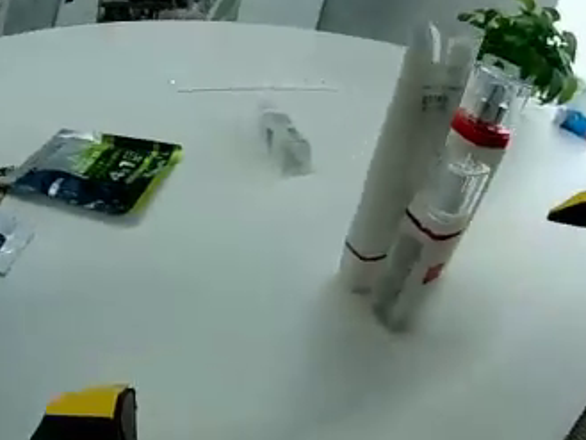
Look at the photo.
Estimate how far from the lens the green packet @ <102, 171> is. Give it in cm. 32 centimeters
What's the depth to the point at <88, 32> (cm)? 76 centimeters
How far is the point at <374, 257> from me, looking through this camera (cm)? 24 centimeters
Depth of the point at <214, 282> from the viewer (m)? 0.25 meters
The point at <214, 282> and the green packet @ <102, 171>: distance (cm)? 16 centimeters
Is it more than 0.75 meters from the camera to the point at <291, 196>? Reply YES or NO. NO
